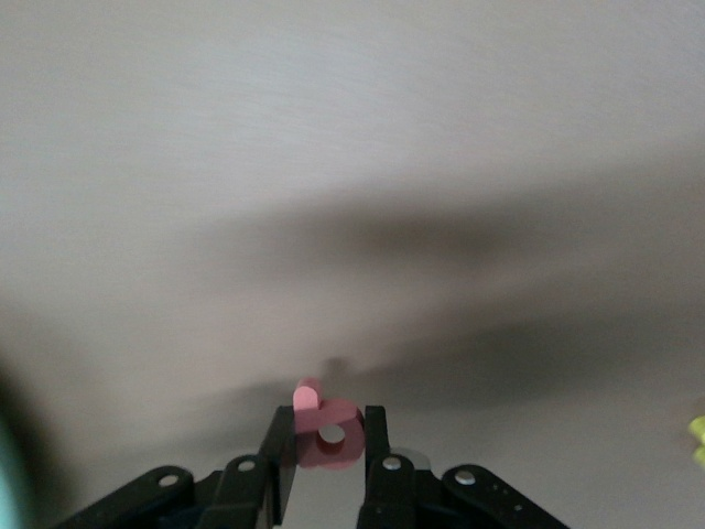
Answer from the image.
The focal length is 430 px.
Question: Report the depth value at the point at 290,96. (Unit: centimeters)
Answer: 16 centimeters

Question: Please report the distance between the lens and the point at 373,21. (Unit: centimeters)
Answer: 15 centimeters

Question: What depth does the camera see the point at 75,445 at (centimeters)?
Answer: 19 centimeters

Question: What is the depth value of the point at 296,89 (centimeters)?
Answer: 16 centimeters

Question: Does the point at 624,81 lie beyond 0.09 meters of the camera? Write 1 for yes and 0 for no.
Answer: 1

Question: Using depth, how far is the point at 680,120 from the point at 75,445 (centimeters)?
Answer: 29 centimeters

